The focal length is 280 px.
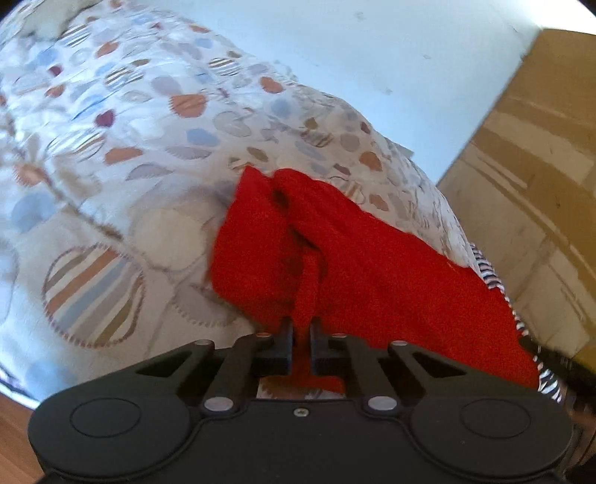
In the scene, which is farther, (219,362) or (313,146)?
(313,146)

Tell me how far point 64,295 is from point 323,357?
0.172 metres

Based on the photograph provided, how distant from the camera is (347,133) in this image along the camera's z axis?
0.627m

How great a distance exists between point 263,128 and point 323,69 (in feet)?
3.622

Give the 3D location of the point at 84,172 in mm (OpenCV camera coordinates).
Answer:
(-223, -88, 212)

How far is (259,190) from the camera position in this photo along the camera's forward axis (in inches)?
10.57

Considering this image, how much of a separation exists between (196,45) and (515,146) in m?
1.494

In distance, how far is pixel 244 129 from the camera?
0.435 meters

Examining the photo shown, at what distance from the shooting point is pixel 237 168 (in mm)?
328

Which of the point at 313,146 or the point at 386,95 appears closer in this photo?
the point at 313,146

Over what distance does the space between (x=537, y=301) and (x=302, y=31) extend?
5.446 feet

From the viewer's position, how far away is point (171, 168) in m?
0.252

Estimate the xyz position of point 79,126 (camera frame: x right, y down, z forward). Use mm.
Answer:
(-307, -181, 261)

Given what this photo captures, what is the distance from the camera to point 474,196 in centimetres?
127.9

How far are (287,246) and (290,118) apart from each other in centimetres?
44.0

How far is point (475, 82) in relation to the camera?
1.199m

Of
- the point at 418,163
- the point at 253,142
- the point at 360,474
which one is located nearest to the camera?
the point at 360,474

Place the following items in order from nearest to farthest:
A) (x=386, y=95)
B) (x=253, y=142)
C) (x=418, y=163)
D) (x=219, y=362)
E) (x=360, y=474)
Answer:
(x=360, y=474), (x=219, y=362), (x=253, y=142), (x=386, y=95), (x=418, y=163)

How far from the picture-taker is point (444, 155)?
4.968 feet

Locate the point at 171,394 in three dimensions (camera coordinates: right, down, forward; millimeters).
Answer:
(-34, 35, 60)

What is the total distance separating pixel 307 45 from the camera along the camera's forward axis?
1.165 m

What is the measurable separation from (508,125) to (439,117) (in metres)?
0.437

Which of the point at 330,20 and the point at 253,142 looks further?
the point at 330,20
